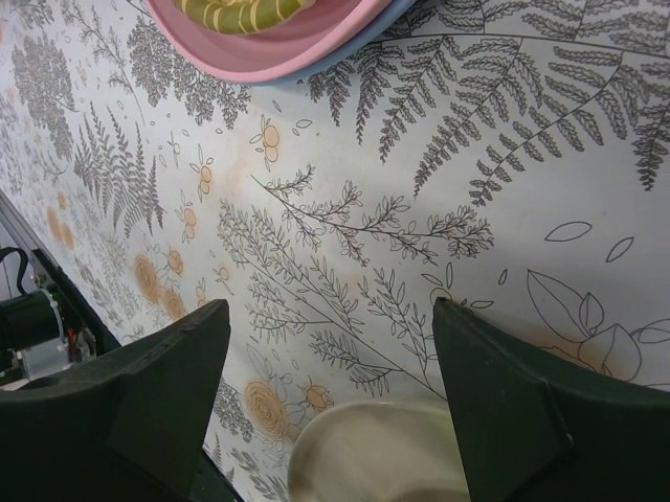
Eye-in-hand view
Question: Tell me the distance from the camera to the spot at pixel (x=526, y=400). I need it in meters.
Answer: 0.078

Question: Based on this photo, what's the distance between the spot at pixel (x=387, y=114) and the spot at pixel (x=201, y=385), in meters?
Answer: 0.108

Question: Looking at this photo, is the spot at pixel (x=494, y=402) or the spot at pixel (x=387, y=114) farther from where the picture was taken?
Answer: spot at pixel (x=387, y=114)

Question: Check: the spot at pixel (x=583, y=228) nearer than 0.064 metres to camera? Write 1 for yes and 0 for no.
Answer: 0

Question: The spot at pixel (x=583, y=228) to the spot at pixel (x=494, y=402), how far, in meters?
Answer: 0.057

